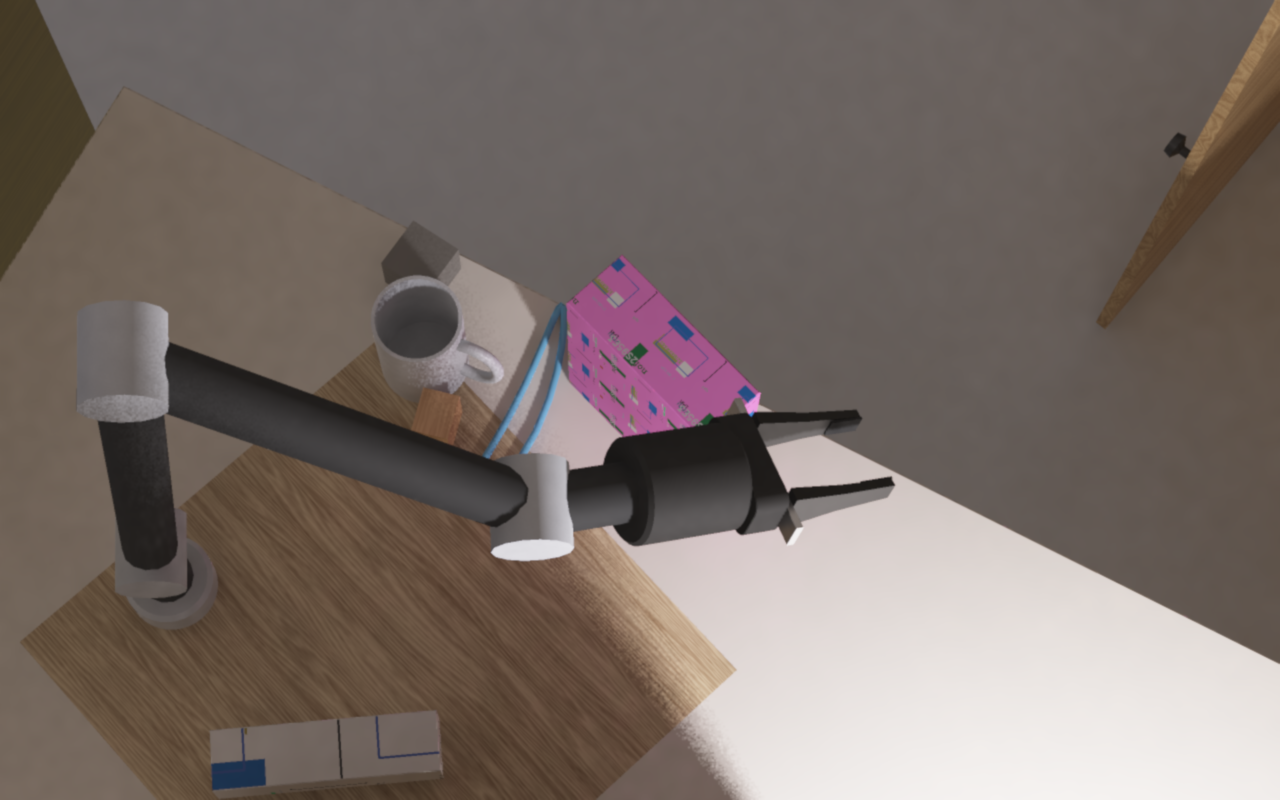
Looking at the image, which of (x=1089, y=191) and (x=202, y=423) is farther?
(x=1089, y=191)

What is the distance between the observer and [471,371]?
2.104m

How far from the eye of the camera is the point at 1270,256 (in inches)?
122.25

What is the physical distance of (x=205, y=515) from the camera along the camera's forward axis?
2.095m

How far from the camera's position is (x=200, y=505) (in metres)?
2.098

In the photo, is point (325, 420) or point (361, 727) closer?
point (325, 420)

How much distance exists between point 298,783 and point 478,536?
0.248 metres

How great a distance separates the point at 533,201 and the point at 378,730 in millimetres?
1211

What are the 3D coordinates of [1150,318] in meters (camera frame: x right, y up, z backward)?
(0.605, 0.097, -3.079)

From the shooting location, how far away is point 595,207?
311.0 centimetres

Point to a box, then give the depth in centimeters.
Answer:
(326, 754), 200.1 centimeters

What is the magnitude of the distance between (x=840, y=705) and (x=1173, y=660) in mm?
269

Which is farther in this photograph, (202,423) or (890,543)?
(890,543)

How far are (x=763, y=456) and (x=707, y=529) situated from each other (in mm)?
66

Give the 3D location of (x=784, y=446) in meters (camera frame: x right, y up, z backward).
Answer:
(0.118, -0.038, -2.121)

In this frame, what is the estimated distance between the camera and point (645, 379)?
6.336 feet

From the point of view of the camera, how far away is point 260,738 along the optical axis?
2.003 metres

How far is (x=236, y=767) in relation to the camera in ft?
6.550
